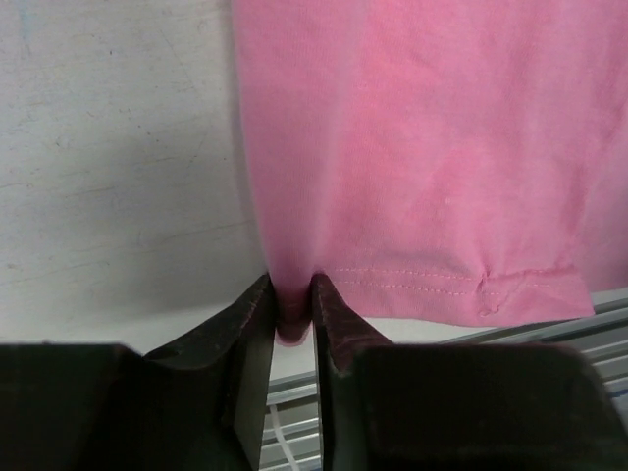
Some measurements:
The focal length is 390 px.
What depth does the camera see the surface at (495, 28) at? The surface at (495, 28) sits about 10.6 cm away.
What depth does the camera see the surface at (448, 240) at? The surface at (448, 240) sits about 14.1 cm away.
What depth does the camera see the surface at (444, 213) at? The surface at (444, 213) sits about 13.5 cm away.
